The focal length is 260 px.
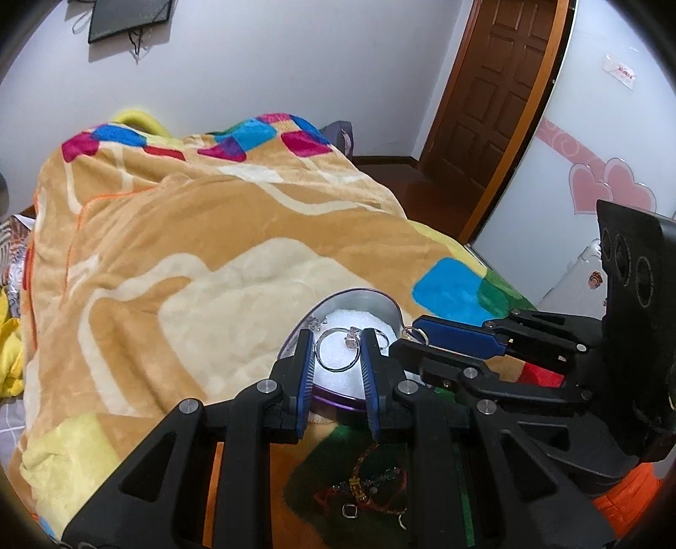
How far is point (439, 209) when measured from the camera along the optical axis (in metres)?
1.663

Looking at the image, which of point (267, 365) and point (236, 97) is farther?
point (236, 97)

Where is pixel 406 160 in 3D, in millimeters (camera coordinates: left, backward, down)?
(-580, -2033, -956)

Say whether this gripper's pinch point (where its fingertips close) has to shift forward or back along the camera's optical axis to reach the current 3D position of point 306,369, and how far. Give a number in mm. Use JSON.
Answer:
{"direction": "back", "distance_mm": 41}

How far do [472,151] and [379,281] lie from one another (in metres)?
1.802

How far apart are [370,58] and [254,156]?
125.2 cm

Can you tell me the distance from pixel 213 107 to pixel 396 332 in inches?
53.05

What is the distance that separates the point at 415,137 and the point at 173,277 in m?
2.185

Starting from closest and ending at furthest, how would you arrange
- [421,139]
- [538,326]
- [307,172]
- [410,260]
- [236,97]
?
1. [538,326]
2. [410,260]
3. [307,172]
4. [236,97]
5. [421,139]

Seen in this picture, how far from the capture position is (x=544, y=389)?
74 millimetres

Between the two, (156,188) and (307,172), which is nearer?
(156,188)

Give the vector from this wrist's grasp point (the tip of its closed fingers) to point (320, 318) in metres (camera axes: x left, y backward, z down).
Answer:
(0.013, -0.053, -0.002)

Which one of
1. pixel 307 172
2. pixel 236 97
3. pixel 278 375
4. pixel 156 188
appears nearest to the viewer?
pixel 278 375

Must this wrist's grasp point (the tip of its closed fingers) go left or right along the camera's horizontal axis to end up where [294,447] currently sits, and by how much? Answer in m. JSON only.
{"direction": "left", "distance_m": 0.027}

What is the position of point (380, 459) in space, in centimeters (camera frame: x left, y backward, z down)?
(-2.6, -13.0, 11.7)

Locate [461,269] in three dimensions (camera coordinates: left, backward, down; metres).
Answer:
(-0.144, -0.281, -0.004)

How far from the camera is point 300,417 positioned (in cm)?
7.0

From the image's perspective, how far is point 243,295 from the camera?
8.11 inches

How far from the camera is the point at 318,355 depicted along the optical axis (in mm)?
159

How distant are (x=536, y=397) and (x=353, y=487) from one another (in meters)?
0.111

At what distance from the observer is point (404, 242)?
291 mm

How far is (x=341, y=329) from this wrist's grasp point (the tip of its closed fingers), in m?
0.047

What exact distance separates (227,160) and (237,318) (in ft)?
1.537

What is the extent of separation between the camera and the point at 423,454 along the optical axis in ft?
0.163

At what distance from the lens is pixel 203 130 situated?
1.043 m

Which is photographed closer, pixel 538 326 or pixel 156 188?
pixel 538 326

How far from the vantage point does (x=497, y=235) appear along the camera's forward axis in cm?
104.4
